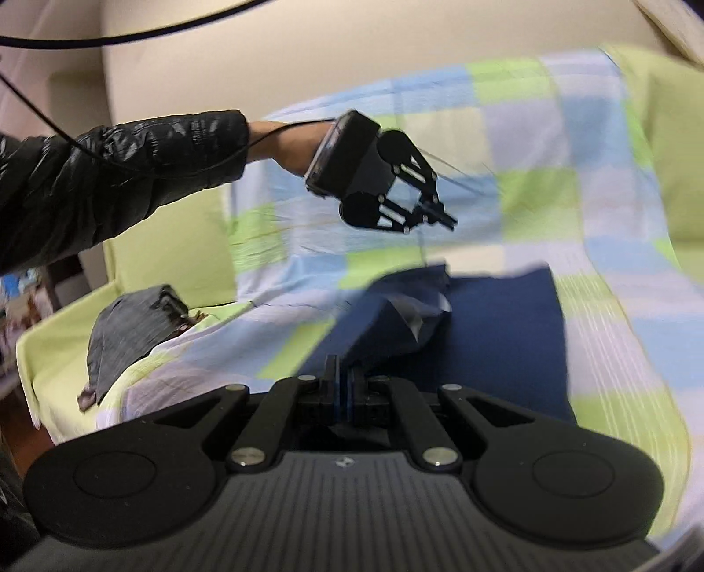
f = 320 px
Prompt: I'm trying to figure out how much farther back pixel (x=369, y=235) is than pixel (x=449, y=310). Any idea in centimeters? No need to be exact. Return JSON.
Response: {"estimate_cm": 30}

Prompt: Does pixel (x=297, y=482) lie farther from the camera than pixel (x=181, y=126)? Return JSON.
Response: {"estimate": false}

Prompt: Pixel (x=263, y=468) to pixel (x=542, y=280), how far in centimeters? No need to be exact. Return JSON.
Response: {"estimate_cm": 48}

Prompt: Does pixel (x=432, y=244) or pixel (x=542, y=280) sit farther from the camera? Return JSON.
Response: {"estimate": "pixel (x=432, y=244)"}

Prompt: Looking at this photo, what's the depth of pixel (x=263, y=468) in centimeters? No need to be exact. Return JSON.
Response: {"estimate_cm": 5}

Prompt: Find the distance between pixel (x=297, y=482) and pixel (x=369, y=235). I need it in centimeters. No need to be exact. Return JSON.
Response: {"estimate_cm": 69}

